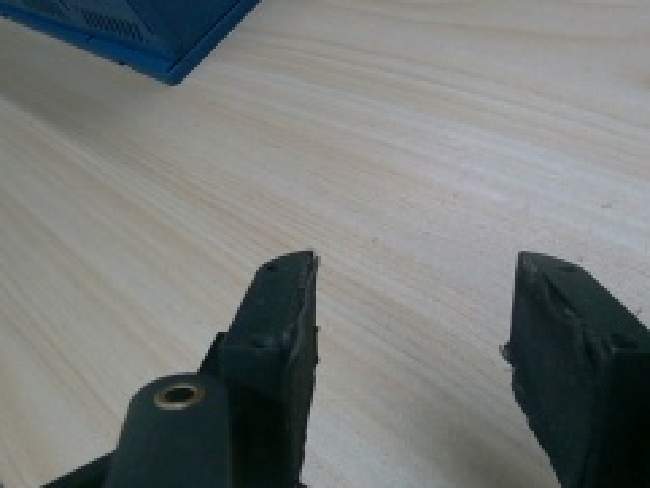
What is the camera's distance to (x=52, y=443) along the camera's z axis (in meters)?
0.177

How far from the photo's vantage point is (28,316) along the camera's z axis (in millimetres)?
214

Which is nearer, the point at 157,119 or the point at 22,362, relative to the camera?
the point at 22,362

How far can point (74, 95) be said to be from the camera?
295mm

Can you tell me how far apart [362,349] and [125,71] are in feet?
0.672

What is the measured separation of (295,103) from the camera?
0.220 meters

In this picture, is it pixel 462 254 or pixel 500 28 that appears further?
pixel 500 28

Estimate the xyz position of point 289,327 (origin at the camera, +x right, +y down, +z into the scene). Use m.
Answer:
(-0.004, 0.011, 0.075)

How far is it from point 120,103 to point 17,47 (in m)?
0.134

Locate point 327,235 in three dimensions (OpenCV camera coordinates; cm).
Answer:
(0.1, -0.2, 17.8)

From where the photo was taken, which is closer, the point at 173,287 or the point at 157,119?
the point at 173,287

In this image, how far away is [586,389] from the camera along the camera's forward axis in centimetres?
6.9

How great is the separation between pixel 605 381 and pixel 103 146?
0.777 ft

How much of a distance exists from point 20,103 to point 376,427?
0.886 feet

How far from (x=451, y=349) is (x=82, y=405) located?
4.46 inches

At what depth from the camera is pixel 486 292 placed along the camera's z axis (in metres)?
0.145

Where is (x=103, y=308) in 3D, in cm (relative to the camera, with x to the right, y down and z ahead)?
(-7.3, 2.2, 20.0)

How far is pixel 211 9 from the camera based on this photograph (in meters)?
0.262

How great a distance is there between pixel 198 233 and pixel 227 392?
0.446 ft

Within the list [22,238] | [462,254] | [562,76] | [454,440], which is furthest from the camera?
[22,238]

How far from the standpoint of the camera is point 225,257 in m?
0.191

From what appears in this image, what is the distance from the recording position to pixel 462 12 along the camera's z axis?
0.211 metres

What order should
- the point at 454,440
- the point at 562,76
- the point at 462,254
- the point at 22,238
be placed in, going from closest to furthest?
the point at 454,440, the point at 462,254, the point at 562,76, the point at 22,238
